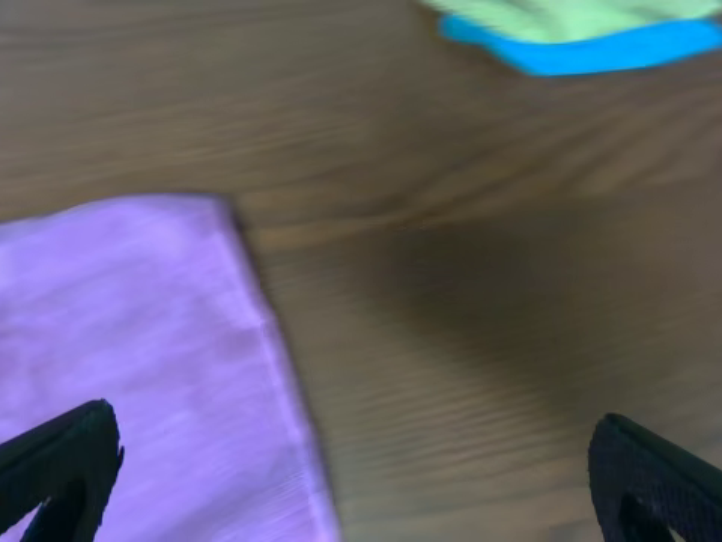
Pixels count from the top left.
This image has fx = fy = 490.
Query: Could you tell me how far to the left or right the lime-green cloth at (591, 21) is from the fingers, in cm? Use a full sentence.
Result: Lining my fingers up with the lime-green cloth at (591, 21) takes a sideways move of 16.2 cm right.
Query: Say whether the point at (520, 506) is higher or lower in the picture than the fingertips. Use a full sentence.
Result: The point at (520, 506) is lower in the picture.
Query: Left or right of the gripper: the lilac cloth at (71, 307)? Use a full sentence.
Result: To center on the lilac cloth at (71, 307), the arm must translate left.
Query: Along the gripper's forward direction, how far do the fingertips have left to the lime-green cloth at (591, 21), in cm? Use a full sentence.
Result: Looking down the gripper's axis, the fingertips are behind the lime-green cloth at (591, 21) by 30.0 cm.
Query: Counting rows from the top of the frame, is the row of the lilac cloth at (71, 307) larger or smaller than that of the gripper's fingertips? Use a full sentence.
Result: The row number is smaller for the lilac cloth at (71, 307).
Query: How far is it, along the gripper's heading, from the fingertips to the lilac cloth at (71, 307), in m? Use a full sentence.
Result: The approach depth from the fingertips to the lilac cloth at (71, 307) is about 0.183 m.
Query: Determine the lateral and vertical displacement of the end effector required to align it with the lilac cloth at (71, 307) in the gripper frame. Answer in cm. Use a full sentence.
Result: It's 17.0 cm left and 7.2 cm down in the gripper's frame.
